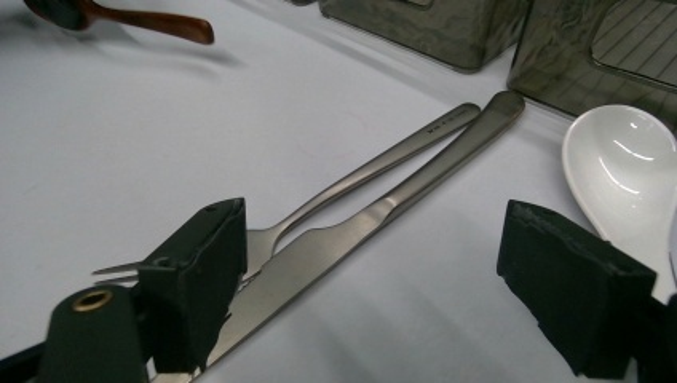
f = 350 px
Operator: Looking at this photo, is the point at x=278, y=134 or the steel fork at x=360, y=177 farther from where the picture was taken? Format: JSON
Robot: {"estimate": "point at x=278, y=134"}
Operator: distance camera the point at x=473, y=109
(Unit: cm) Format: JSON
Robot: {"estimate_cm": 18.9}
